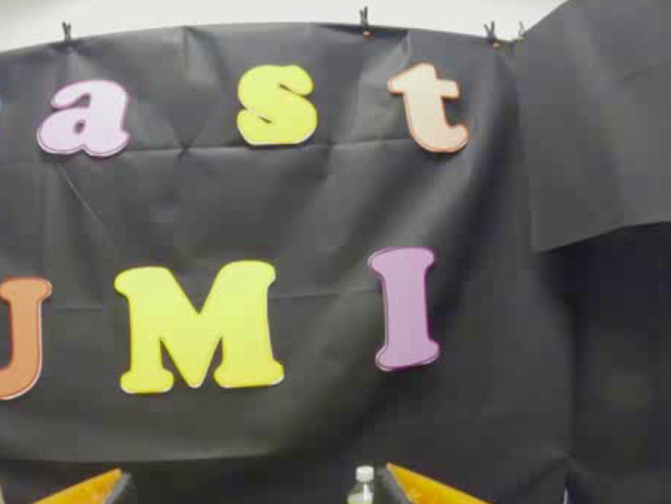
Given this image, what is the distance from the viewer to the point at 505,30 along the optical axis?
1.58 meters

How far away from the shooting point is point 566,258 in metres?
1.19

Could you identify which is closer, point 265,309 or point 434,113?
point 265,309

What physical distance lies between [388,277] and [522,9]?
1.51 metres

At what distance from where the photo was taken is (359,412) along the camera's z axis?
40.12 inches

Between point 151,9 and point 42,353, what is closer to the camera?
point 42,353

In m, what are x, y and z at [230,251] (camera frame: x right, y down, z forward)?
(-0.237, -0.003, 1.062)

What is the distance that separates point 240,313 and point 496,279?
2.105 ft

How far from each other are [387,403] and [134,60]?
1.16 m

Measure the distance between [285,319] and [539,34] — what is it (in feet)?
3.70

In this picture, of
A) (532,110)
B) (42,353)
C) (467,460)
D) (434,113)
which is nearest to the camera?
(42,353)

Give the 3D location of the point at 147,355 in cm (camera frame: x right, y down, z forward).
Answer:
(-40.0, 25.0, 94.3)

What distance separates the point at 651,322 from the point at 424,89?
3.041ft

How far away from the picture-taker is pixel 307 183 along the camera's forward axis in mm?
1149

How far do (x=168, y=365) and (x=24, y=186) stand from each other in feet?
1.88

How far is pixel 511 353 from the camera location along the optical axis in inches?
43.70

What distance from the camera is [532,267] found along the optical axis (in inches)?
46.21

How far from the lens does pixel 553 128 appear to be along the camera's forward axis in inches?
42.65

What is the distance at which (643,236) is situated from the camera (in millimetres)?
913

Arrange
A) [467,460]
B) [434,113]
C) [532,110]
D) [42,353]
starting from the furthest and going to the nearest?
[434,113] → [532,110] → [467,460] → [42,353]

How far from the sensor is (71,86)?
38.67 inches

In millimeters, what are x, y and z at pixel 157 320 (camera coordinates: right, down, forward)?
(-383, 168, 971)
